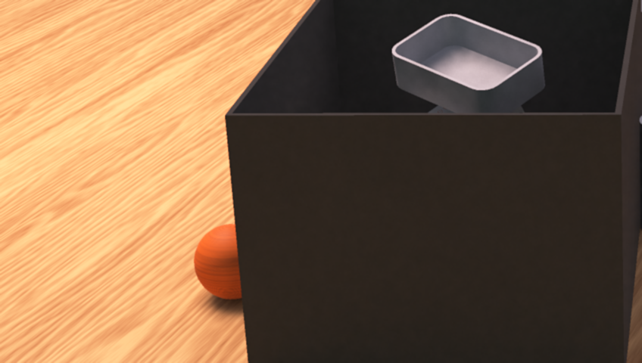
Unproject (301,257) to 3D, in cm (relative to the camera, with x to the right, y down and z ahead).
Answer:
(-1.5, 6.0, 138.8)

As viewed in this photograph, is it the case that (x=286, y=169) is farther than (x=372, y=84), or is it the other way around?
(x=372, y=84)

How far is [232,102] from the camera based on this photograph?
211.4 cm

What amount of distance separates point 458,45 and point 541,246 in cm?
33.4

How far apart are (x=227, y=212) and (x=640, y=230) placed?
0.41 meters

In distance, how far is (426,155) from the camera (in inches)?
52.59

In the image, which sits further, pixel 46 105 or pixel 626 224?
pixel 46 105

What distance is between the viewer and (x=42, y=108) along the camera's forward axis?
214.5 centimetres

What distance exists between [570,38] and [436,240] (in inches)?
15.94

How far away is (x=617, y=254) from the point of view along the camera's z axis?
1.33m

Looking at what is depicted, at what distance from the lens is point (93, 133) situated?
2041 mm

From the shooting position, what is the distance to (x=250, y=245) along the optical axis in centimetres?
139.3

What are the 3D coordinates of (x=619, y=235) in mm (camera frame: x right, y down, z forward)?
(224, 41, 1327)

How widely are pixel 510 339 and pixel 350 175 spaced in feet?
0.59

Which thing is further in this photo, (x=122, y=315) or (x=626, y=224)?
(x=122, y=315)

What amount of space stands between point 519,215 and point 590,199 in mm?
55

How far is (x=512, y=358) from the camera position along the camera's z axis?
4.533ft

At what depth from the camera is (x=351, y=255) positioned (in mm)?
1378

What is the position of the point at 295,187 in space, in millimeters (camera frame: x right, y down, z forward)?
(-20, 4, 1367)

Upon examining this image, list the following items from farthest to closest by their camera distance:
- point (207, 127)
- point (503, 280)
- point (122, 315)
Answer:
point (207, 127) > point (122, 315) > point (503, 280)

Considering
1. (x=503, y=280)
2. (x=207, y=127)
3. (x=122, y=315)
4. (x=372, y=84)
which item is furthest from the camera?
(x=207, y=127)

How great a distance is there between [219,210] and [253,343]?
374 mm

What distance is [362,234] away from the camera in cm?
137.0
